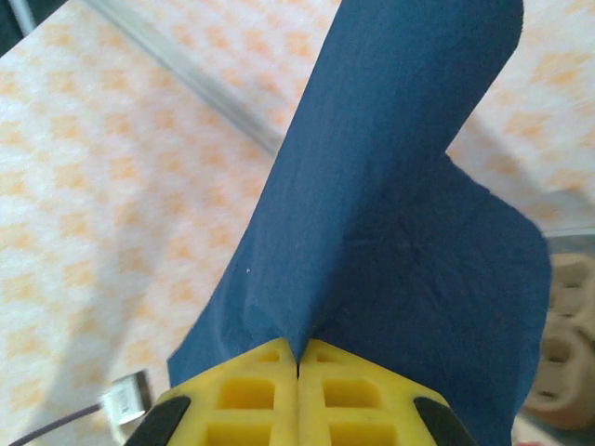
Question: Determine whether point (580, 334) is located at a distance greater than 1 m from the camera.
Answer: Nope.

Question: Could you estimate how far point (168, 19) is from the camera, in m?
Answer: 0.730

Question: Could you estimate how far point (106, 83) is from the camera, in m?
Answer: 0.748

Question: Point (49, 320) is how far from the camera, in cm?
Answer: 66.0

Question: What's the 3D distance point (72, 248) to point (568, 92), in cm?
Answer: 83.3

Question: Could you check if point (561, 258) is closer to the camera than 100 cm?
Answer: Yep.

